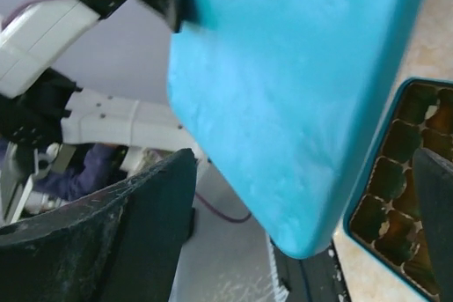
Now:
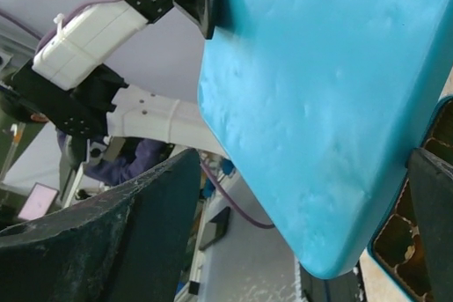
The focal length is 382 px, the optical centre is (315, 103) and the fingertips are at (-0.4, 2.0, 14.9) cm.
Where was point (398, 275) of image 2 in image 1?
[375, 249]
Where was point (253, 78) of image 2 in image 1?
[222, 70]
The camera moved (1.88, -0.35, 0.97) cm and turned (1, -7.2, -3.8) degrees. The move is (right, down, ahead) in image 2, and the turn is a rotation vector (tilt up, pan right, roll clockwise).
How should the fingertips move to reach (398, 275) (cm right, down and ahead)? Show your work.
Same point in image 1: (375, 249)
Lens distortion: small
Without the rotation = (375, 249) rotated by (-1, 7.2, 3.8) degrees = (416, 266)
Parallax in x = 416 - 398 = 18 px
Pixels from centre = 416 - 315 = 101 px
Depth = (focal length * move right - pixels from centre * move ahead) / parallax = (382 * 1.88 - 101 * 0.97) / 18 = (718.16 - 97.97) / 18 = 620.19 / 18 = 34.5 cm
Right of the camera = (x - centre x) * depth / focal length = (398 - 315) * 34.5 / 382 = 7.5 cm
Down from the camera = (y - centre y) * depth / focal length = (275 - 103) * 34.5 / 382 = 15.5 cm
Offset = (right, down, depth) - fingertips = (7.5, 15.5, 34.5) - (-0.4, 2.0, 14.9) = (7.9, 13.5, 19.6) cm
Between the fingers? no
